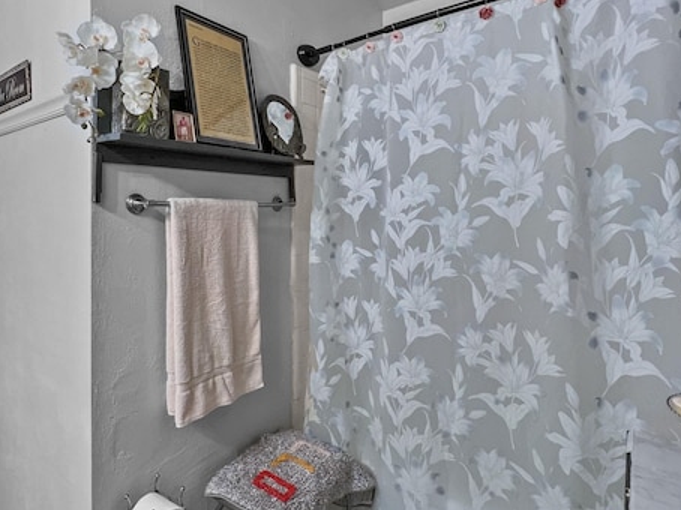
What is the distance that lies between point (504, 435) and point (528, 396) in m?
0.15

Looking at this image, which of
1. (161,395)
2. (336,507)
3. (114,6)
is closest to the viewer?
(114,6)

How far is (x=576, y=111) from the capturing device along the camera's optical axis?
1181 mm

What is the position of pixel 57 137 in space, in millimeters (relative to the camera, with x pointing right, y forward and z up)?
(-813, 1106, 339)

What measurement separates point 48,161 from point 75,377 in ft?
2.06

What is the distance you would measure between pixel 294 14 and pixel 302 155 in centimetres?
56

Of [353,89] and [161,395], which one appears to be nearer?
[161,395]

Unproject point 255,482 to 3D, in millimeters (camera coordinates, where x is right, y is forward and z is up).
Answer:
(-278, 1346, -718)

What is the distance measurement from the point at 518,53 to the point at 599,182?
417mm

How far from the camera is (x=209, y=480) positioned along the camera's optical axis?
1385 mm

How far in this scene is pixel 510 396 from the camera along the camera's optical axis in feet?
4.31

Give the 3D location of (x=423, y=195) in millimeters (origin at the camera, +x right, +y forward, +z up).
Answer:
(259, 1392, 196)

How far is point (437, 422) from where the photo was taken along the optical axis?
1.45 meters

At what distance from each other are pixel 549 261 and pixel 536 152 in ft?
0.99

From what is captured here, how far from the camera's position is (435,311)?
1.40m

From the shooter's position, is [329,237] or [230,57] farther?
[329,237]

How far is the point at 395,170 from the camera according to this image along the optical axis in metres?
1.44

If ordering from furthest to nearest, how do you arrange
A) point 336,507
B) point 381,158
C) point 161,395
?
1. point 336,507
2. point 381,158
3. point 161,395

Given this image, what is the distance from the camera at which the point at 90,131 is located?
100 cm

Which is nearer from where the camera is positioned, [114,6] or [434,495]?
[114,6]

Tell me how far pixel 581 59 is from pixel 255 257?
1082mm

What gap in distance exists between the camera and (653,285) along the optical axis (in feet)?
3.68

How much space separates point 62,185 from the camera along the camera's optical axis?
109 centimetres
